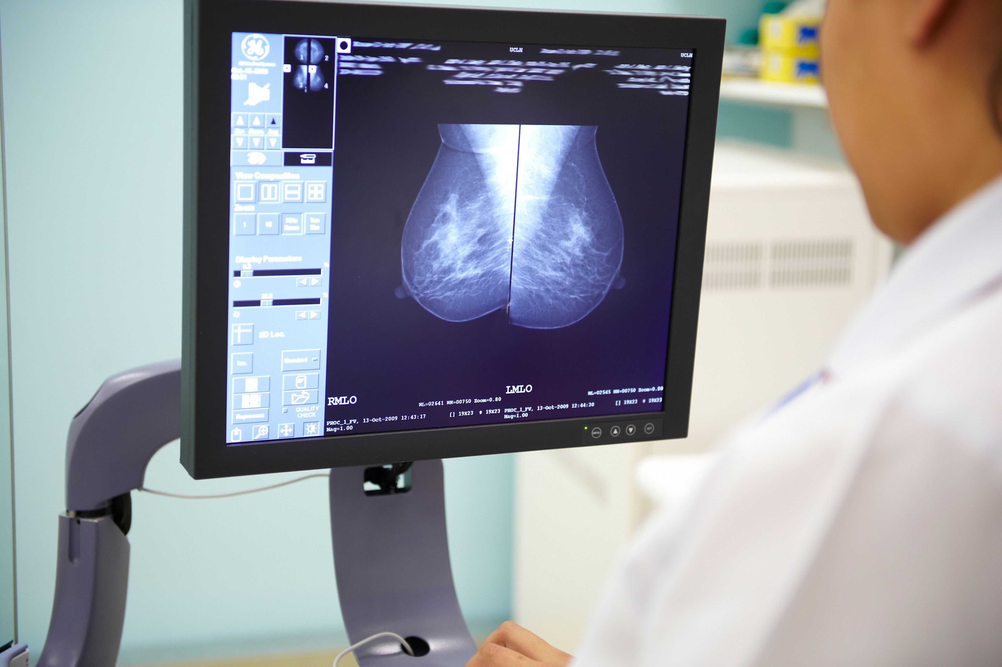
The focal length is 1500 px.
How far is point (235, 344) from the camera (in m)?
1.204
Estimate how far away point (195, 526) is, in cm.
255.8
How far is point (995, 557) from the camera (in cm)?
84.7
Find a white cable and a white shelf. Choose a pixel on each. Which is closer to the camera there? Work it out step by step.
White cable: at (233, 493), depth ≈ 134.4 cm
White shelf: at (775, 93), depth ≈ 231.0 cm
Compare the depths: 134.4 < 231.0
Closer to the camera: white cable
